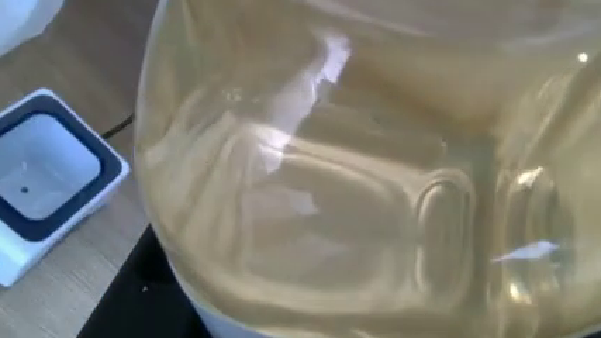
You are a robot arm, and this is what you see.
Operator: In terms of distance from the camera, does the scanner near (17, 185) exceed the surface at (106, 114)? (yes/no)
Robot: no
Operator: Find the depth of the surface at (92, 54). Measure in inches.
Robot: 18.8 inches
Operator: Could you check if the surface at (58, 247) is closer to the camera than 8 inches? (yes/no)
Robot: no
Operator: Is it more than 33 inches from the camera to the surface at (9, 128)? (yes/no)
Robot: no
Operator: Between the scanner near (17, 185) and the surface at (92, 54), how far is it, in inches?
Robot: 7.9 inches
